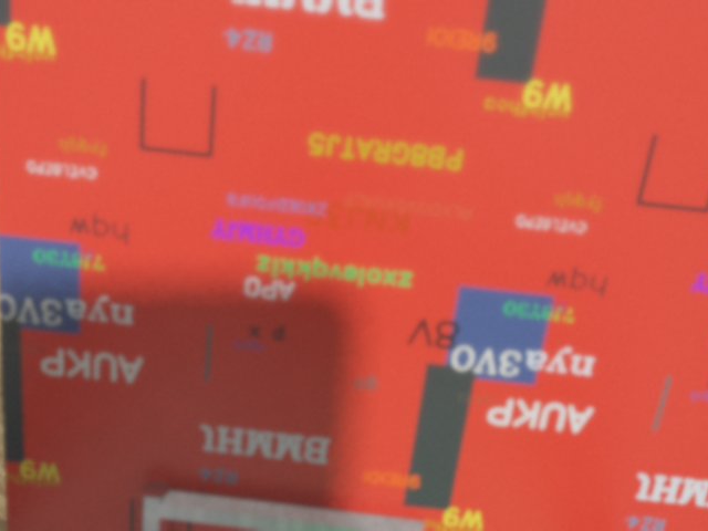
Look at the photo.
Distance from the book located at (395, 259) to the point at (418, 447), in centimeters?
approximately 2.6 centimetres
Tell me the distance from the camera to the book located at (395, 259). (in centimeters)
approximately 10.7 centimetres
Please identify which of the point at (73, 29) and the point at (281, 478) is nearest the camera.
the point at (73, 29)
Straight-line distance, the point at (436, 336) to the point at (580, 209), in centimeters?
approximately 2.3 centimetres
